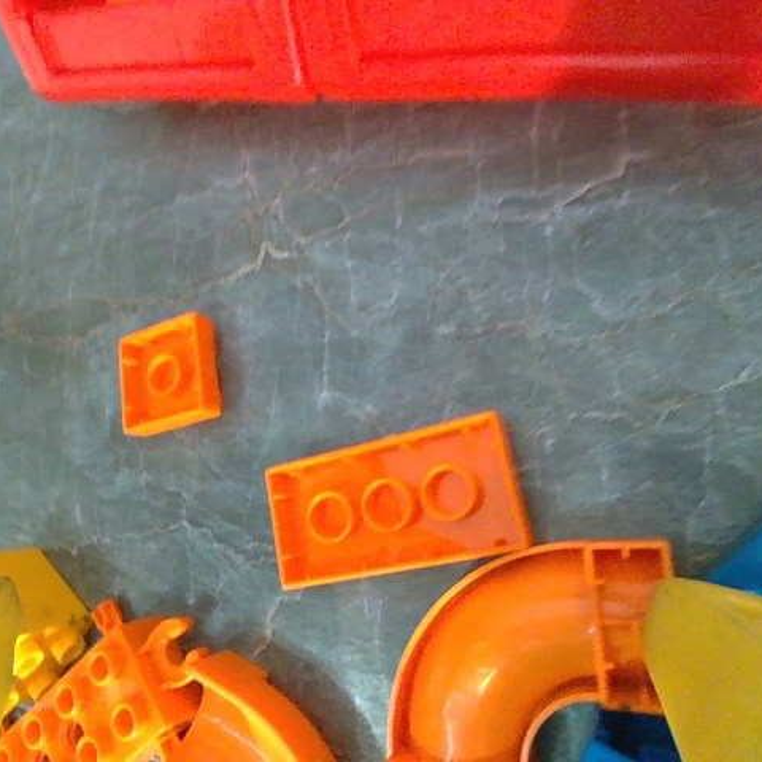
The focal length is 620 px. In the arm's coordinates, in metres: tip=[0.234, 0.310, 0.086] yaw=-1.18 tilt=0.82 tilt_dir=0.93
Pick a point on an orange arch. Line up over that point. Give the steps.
Orange arch: pixel (532, 643)
Going straight down, the gripper lands at: (451, 577)
Error right in the picture ≈ 0.017 m
Error up in the picture ≈ -0.014 m
Picture right, in the arm's axes = (cos(yaw), sin(yaw)) = (cos(-1.18), sin(-1.18)) = (0.381, -0.925)
Picture up, in the arm's axes = (-sin(yaw), cos(yaw)) = (0.925, 0.381)
Move = error right × picture right + error up × picture up = 0.017 × (0.381, -0.925) + (-0.014) × (0.925, 0.381) = (-0.006, -0.021) m
Target = tip + move = (0.234, 0.310) + (-0.006, -0.021) = (0.228, 0.289) m
Distance to move = √((-0.006)² + (-0.021)²) = 0.022 m
Lined up before moving (within 0.02 m)? 0.022 ≥ 0.02, so no
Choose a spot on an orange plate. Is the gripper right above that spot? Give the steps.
Orange plate: pixel (397, 497)
Going straight down, the gripper lands at: (451, 577)
Error right in the picture ≈ -0.014 m
Error up in the picture ≈ 0.018 m
Picture right, in the arm's axes = (cos(yaw), sin(yaw)) = (cos(-1.18), sin(-1.18)) = (0.381, -0.925)
Picture up, in the arm's axes = (-sin(yaw), cos(yaw)) = (0.925, 0.381)
Move = error right × picture right + error up × picture up = -0.014 × (0.381, -0.925) + 0.018 × (0.925, 0.381) = (0.011, 0.020) m
Target = tip + move = (0.234, 0.310) + (0.011, 0.020) = (0.245, 0.330) m
Distance to move = √(0.011² + 0.020²) = 0.023 m
Lined up (within 0.02 m)? 0.023 ≥ 0.02, so no
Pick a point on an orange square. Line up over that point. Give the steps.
Orange square: pixel (169, 373)
Going straight down, the gripper lands at: (451, 577)
Error right in the picture ≈ -0.091 m
Error up in the picture ≈ 0.058 m
Picture right, in the arm's axes = (cos(yaw), sin(yaw)) = (cos(-1.18), sin(-1.18)) = (0.381, -0.925)
Picture up, in the arm's axes = (-sin(yaw), cos(yaw)) = (0.925, 0.381)
Move = error right × picture right + error up × picture up = -0.091 × (0.381, -0.925) + 0.058 × (0.925, 0.381) = (0.019, 0.106) m
Target = tip + move = (0.234, 0.310) + (0.019, 0.106) = (0.253, 0.416) m
Distance to move = √(0.019² + 0.106²) = 0.108 m
Lined up before moving (within 0.02 m)? 0.108 ≥ 0.02, so no
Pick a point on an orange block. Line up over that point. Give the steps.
Orange block: pixel (96, 699)
Going straight down, the gripper lands at: (451, 577)
Error right in the picture ≈ -0.103 m
Error up in the picture ≈ -0.038 m
Picture right, in the arm's axes = (cos(yaw), sin(yaw)) = (cos(-1.18), sin(-1.18)) = (0.381, -0.925)
Picture up, in the arm's axes = (-sin(yaw), cos(yaw)) = (0.925, 0.381)
Move = error right × picture right + error up × picture up = -0.103 × (0.381, -0.925) + (-0.038) × (0.925, 0.381) = (-0.074, 0.081) m
Target = tip + move = (0.234, 0.310) + (-0.074, 0.081) = (0.160, 0.391) m
Distance to move = √((-0.074)² + 0.081²) = 0.110 m
Lined up before moving (within 0.02 m)? 0.110 ≥ 0.02, so no
